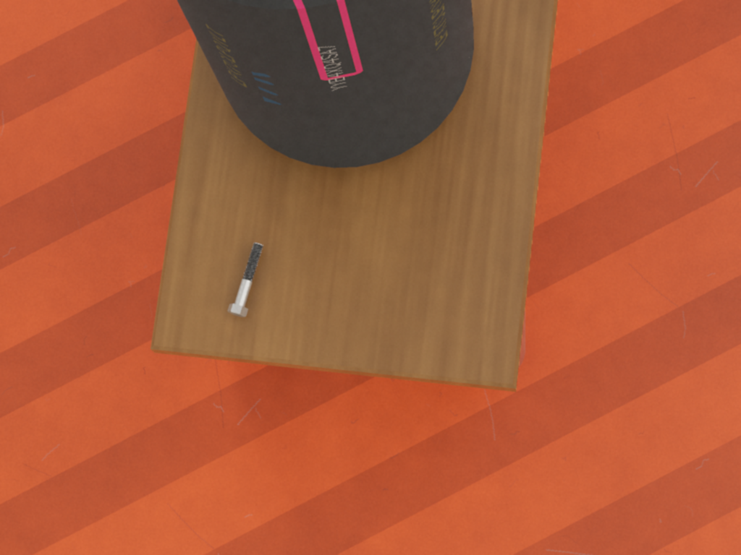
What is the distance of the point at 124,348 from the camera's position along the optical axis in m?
0.624

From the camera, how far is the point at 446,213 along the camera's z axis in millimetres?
519

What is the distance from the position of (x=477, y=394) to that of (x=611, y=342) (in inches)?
1.85

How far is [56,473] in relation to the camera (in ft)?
2.023

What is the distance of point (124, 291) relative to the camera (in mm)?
628

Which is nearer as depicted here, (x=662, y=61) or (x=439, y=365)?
(x=439, y=365)

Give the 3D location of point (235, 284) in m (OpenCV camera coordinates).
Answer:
(-0.037, 0.002, 0.519)

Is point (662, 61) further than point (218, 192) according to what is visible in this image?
Yes

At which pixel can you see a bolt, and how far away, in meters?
(246, 282), 0.515 meters

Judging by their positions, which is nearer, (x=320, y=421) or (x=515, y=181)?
(x=515, y=181)

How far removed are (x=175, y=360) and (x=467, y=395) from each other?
9.7cm

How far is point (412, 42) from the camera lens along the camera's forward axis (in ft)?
1.452

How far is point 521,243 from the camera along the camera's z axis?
0.515 m

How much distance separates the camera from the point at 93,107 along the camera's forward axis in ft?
2.108

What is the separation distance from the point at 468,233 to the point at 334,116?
0.065 metres

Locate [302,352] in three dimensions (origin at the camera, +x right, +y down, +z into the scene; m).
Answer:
(-0.019, 0.021, 0.514)

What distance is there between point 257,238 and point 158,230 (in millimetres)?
117

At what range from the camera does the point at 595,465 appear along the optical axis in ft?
1.978
